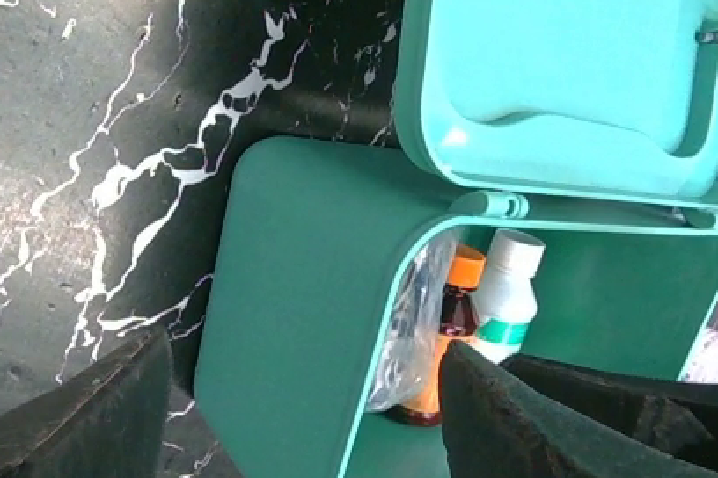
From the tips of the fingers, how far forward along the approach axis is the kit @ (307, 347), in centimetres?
5.6 centimetres
